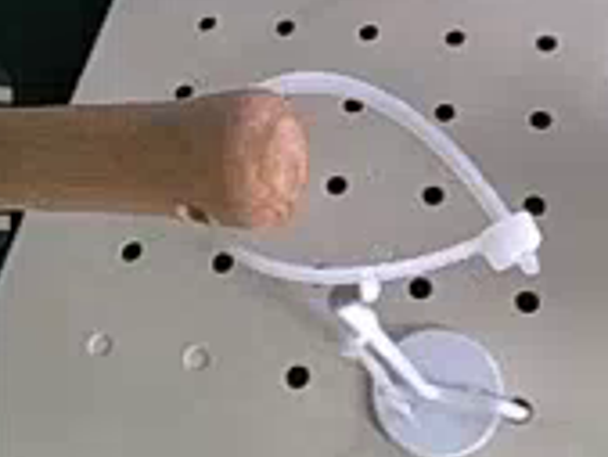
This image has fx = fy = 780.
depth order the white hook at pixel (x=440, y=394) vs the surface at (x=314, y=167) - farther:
the surface at (x=314, y=167)
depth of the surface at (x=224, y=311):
8.8 inches
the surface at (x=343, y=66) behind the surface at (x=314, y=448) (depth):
1.9 inches
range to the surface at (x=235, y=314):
8.8 inches
